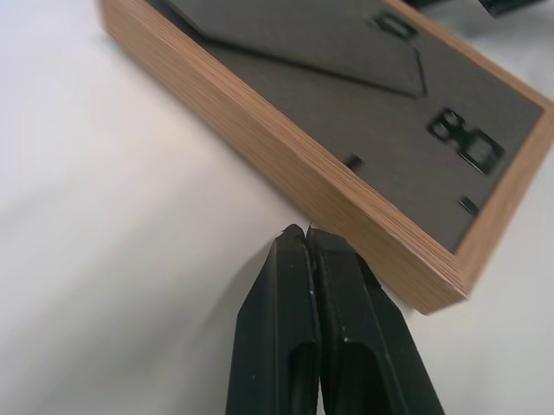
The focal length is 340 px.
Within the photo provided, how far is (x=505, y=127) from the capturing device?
0.457 ft

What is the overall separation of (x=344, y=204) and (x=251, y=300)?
45 mm

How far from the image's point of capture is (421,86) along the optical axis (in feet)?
0.459

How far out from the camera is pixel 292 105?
113 millimetres

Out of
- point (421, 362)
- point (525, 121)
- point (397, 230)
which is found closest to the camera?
point (421, 362)

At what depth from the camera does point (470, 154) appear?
12.5 cm

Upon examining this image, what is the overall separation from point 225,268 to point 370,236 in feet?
0.146

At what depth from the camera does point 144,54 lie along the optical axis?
0.408 feet

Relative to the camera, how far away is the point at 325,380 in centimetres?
6.2

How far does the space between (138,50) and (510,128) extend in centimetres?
15.1

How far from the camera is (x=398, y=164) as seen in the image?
0.111 m

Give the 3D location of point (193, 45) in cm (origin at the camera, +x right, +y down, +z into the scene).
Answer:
(-2.9, -5.6, 11.6)

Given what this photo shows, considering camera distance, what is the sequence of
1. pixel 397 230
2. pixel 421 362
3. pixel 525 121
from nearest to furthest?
pixel 421 362
pixel 397 230
pixel 525 121

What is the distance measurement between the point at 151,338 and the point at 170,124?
0.077 meters

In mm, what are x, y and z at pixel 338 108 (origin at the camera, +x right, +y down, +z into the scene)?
(21, -35, 119)

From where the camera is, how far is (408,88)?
13.7 cm

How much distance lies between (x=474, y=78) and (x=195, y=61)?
0.126 m

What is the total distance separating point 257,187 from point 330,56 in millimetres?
58

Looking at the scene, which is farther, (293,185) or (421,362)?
(293,185)

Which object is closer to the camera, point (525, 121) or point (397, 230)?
point (397, 230)

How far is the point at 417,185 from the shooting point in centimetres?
10.7

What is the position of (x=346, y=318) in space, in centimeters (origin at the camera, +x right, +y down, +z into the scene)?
(1.2, 1.9, 6.0)
